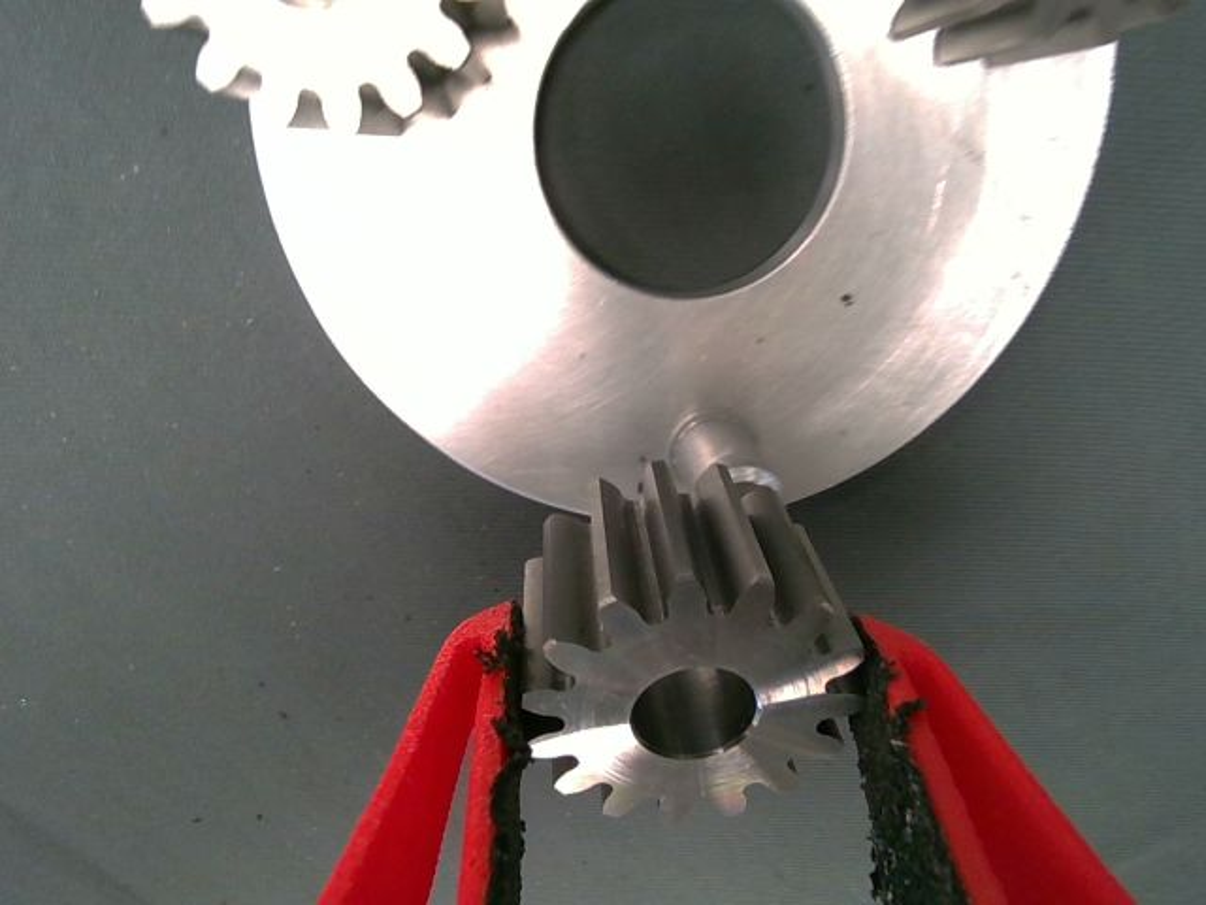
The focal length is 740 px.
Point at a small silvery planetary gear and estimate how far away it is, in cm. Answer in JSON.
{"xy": [692, 640], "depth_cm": 8.1}
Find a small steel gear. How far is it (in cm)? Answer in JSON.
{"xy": [332, 65], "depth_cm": 8.3}
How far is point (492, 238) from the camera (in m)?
0.120
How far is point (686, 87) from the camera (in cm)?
11.8
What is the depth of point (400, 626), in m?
0.154
